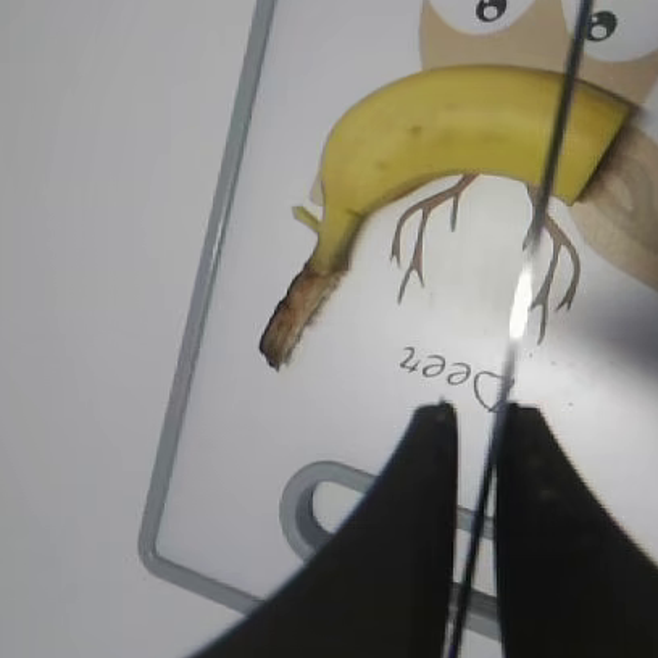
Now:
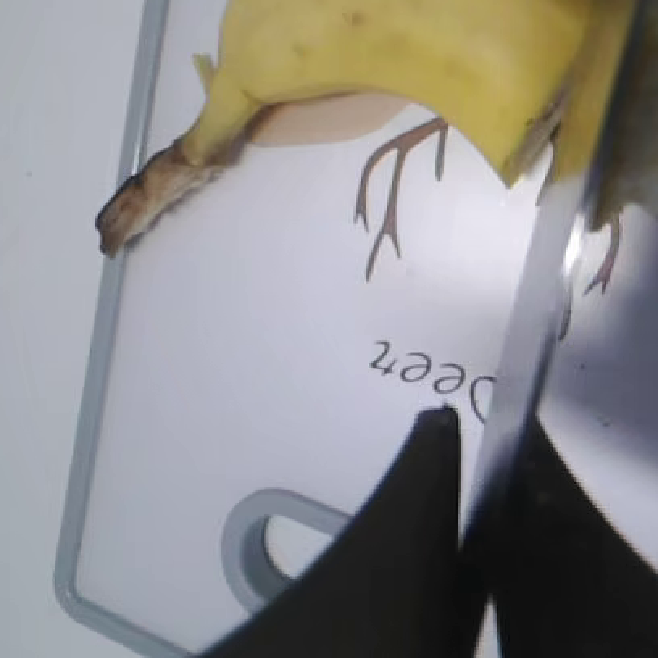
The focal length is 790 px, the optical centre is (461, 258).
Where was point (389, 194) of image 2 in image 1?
[416, 241]
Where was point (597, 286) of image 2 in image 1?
[564, 305]
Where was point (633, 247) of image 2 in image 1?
[587, 277]
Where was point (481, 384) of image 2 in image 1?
[482, 377]
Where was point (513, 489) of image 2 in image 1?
on the gripper
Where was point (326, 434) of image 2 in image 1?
[365, 418]
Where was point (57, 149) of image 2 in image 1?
[158, 206]
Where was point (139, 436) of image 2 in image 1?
[216, 424]
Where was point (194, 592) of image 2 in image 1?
[256, 546]
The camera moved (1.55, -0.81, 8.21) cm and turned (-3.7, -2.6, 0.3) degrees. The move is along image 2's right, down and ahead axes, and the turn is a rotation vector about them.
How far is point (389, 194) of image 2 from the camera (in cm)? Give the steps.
In image 1: (416, 241)
Lens distortion: small
With the camera's turn undone = (416, 241) rotated by (3.7, 2.6, -0.3) degrees = (452, 190)
Shift in x = 452 − 389 = 63 px
Pixels from centre = 452 − 461 = -9 px
Depth = (focal length × move right − pixels from centre × move ahead) ÷ shift = (790 × 1.55 − (-9) × 8.21) ÷ 63 = (1224.5 − (-73.89)) ÷ 63 = 1298.39 ÷ 63 = 20.6 cm
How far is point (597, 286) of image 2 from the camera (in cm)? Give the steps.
In image 1: (564, 305)
Lens distortion: small
With the camera's turn undone = (564, 305) rotated by (3.7, 2.6, -0.3) degrees = (601, 253)
Shift in y = 253 − 286 = -33 px
Pixels from centre = 253 − 258 = -5 px
Depth = (focal length × move down − pixels from centre × move ahead) ÷ shift = (790 × (-0.81) − (-5) × 8.21) ÷ (-33) = (-639.9 − (-41.05)) ÷ (-33) = -598.85 ÷ (-33) = 18.1 cm
